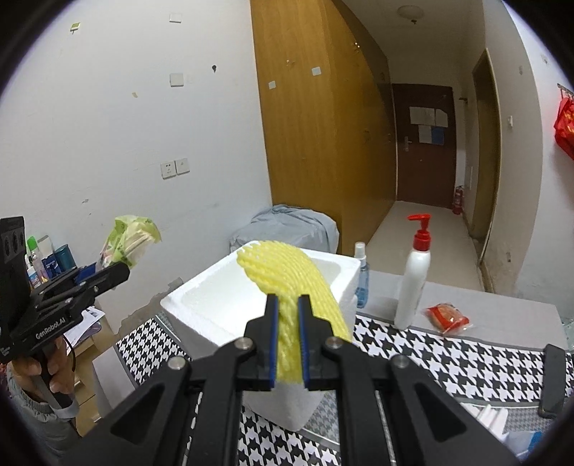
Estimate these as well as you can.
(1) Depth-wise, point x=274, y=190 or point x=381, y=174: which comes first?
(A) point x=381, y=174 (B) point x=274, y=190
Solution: B
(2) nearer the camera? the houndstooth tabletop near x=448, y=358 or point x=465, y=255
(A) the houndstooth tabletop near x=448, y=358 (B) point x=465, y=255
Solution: A
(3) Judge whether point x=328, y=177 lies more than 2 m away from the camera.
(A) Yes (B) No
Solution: B
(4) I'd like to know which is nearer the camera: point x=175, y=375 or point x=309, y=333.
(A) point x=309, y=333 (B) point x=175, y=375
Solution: B
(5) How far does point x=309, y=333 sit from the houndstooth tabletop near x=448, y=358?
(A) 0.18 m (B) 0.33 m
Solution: B
